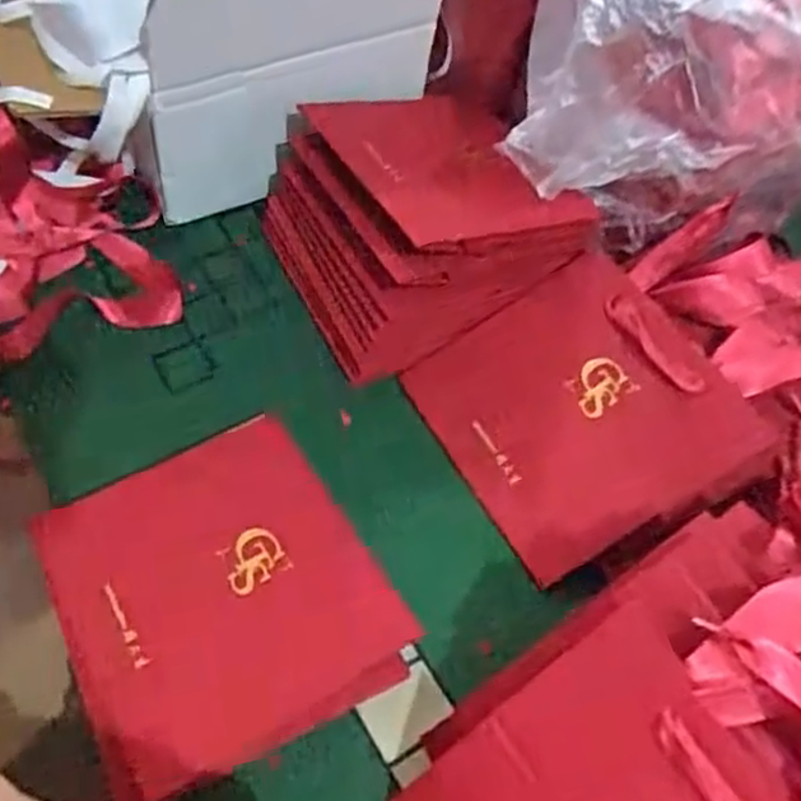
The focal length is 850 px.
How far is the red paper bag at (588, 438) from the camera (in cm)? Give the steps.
Opposite edges: (472, 494), (701, 347)
Actual size ≈ 14.5 cm
Size in the image = sqrt((701 - 472)^2 + (494 - 347)^2) = 272 px
Depth = focal length * actual size / size in the image = 850 * 14.5 / 272 = 45.3 cm
